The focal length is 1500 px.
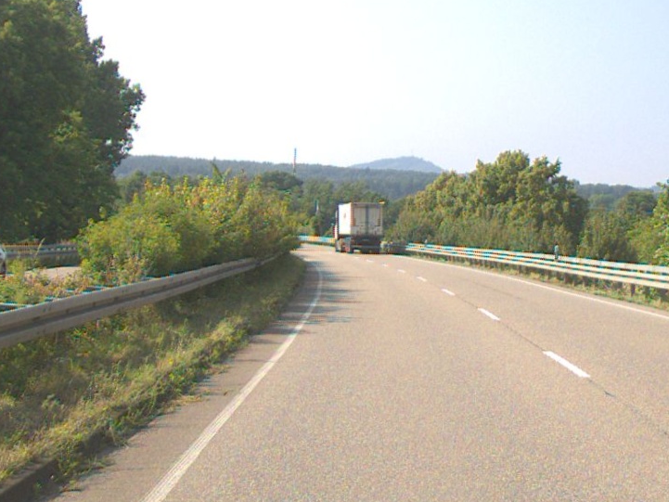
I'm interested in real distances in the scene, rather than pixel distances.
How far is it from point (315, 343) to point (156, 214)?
165 inches

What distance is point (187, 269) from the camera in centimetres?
2497

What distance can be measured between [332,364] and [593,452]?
290 inches

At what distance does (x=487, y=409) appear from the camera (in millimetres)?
13358

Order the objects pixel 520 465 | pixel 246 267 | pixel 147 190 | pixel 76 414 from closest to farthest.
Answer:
pixel 520 465, pixel 76 414, pixel 147 190, pixel 246 267

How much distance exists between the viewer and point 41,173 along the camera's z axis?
79472 mm

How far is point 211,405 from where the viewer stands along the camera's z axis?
13697 mm

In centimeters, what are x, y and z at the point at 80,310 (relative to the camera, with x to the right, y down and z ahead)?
(-250, 56, 1507)

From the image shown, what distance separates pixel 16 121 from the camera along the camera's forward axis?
7945 cm

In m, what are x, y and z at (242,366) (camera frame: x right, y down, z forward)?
(-1.09, 1.31, 18.05)

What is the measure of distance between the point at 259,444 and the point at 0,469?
290cm

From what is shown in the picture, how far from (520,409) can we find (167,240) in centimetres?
1004

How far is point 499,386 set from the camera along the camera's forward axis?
15381 millimetres

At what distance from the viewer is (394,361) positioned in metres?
18.5

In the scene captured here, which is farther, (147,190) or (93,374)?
(147,190)

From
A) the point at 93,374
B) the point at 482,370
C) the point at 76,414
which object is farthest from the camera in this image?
the point at 482,370

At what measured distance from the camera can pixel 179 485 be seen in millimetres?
9452

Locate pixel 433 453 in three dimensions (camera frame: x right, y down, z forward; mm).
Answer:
(719, 1389, 10784)

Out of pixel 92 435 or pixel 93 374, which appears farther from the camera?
pixel 93 374

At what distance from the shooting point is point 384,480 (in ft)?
31.5

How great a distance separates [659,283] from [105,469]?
94.9 feet

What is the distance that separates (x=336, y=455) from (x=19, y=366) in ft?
11.5

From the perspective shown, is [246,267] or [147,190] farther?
[246,267]
